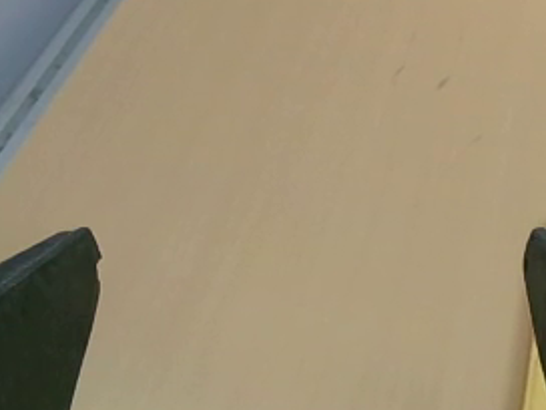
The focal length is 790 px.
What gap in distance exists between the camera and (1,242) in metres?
0.493

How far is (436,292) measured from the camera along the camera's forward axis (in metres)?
0.488

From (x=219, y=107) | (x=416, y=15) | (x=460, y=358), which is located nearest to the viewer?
(x=460, y=358)

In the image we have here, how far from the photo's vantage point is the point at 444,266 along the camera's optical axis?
49.8cm

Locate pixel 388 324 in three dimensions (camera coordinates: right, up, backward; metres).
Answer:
(0.070, -0.072, -0.475)

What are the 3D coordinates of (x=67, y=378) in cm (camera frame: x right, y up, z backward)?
(-3.5, -3.0, -14.0)

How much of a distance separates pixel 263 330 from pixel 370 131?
6.60 inches

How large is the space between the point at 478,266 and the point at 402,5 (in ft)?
0.785

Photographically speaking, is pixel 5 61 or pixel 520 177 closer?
pixel 520 177

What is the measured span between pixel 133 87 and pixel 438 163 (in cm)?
22.2

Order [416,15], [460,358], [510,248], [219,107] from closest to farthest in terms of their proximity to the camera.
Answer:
1. [460,358]
2. [510,248]
3. [219,107]
4. [416,15]

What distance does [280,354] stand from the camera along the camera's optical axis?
0.462m

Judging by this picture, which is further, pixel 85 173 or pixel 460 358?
pixel 85 173

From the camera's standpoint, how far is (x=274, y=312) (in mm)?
475

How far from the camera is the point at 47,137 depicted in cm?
53.6

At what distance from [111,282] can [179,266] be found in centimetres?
4.1

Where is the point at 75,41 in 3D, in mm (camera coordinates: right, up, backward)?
(-150, 126, -609)

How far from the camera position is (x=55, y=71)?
59.1 cm

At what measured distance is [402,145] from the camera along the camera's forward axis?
0.548m

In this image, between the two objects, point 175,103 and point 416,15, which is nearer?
point 175,103

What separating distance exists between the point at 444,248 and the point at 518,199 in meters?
0.070

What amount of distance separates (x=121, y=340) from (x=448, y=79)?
0.304 metres

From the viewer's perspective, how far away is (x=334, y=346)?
0.466 metres
